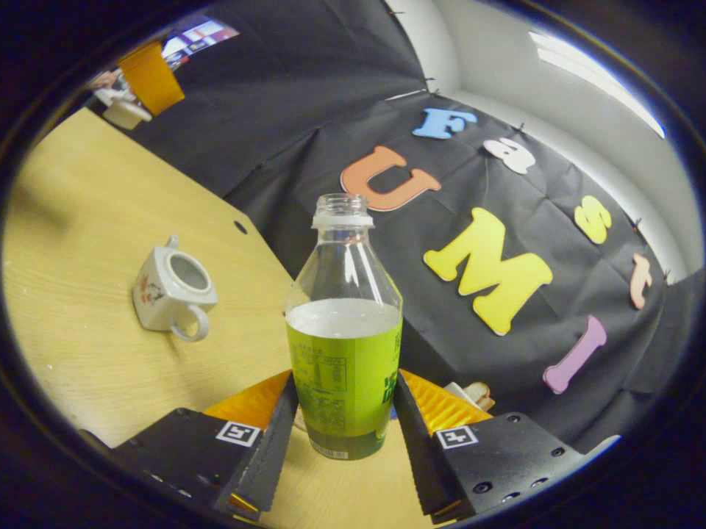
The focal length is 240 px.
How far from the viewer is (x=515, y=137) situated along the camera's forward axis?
0.870 metres

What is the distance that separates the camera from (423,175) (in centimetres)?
83.2

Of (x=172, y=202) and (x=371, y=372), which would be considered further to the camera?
(x=172, y=202)

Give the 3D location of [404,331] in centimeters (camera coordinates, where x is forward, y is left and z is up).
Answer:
(61.5, -14.2, -21.1)

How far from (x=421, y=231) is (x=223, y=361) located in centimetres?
68.1

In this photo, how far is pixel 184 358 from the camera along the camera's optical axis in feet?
0.579

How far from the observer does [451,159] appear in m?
0.851

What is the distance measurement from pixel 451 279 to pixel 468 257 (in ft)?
0.333

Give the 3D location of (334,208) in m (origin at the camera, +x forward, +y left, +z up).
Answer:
(0.117, 0.009, 0.033)

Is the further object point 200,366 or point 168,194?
point 168,194

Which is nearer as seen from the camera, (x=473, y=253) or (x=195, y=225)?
(x=195, y=225)

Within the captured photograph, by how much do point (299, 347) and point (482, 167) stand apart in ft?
3.403

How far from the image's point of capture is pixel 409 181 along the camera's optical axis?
0.832 m

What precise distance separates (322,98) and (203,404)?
1361 mm

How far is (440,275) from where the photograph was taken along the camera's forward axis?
65.9 cm

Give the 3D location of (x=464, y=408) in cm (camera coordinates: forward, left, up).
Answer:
(8.2, -5.3, -7.7)

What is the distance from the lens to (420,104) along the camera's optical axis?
107.7 cm

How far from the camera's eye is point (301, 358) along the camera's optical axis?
4.21 inches

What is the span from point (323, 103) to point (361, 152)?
0.427m

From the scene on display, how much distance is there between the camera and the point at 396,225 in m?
0.760

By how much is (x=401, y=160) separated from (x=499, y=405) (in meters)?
1.067

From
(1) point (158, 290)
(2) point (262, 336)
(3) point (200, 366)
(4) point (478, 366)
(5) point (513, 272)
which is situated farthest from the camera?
(5) point (513, 272)

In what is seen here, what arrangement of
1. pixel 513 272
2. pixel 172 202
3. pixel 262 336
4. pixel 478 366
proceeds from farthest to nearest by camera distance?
pixel 513 272
pixel 478 366
pixel 172 202
pixel 262 336
